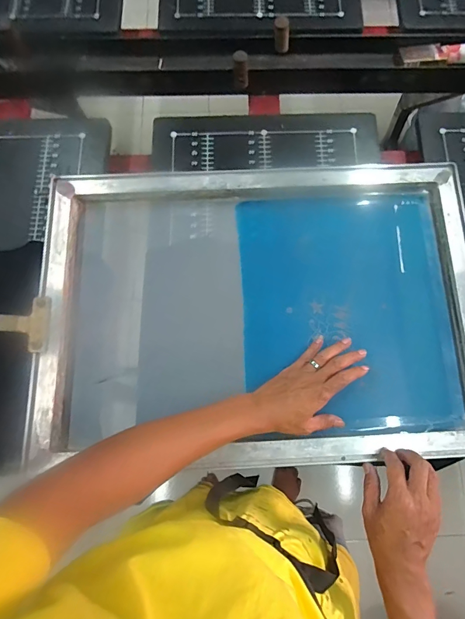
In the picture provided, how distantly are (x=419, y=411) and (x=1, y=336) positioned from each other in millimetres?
692

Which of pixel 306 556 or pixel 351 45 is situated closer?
pixel 306 556

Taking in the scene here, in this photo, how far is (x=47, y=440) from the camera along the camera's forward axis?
1.686 feet

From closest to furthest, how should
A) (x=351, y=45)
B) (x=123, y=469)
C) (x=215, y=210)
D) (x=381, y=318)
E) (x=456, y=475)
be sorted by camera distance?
(x=123, y=469), (x=381, y=318), (x=215, y=210), (x=351, y=45), (x=456, y=475)

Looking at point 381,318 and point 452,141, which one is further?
point 452,141

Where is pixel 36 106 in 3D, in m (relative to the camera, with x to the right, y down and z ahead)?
(-0.362, -0.375, 0.780)

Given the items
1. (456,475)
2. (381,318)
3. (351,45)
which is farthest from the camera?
(456,475)

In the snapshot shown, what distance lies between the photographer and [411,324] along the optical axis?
0.54 metres

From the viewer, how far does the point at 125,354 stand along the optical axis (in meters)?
0.58

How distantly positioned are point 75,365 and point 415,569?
1.711 feet

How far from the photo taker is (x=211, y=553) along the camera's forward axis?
12.02 inches

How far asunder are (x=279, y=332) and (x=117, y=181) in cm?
35.8

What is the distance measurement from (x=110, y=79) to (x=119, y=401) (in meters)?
0.57

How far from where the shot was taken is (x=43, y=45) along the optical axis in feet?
2.44

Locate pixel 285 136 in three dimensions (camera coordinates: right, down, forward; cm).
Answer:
(9.8, -30.0, 67.0)

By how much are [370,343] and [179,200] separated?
1.279 ft

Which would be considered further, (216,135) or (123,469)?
(216,135)

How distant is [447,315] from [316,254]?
0.734ft

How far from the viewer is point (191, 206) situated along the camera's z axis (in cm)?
63.7

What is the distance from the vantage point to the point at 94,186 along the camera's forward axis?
0.63m

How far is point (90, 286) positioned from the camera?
611 mm

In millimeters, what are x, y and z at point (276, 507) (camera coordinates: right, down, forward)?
(59, 271, 467)

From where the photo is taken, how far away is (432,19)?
2.347ft
